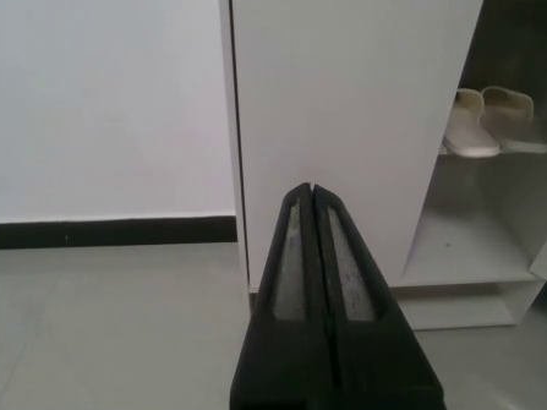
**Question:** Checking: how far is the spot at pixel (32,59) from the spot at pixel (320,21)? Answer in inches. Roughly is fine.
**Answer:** 21 inches

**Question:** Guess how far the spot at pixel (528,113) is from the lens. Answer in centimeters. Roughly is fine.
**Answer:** 63 centimeters

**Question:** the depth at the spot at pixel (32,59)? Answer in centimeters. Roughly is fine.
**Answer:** 68 centimeters

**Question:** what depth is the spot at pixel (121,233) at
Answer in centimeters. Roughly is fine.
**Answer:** 91 centimeters

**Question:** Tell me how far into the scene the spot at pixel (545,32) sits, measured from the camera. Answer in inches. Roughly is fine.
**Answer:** 26 inches

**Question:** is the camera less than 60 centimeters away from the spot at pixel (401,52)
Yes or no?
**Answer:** yes

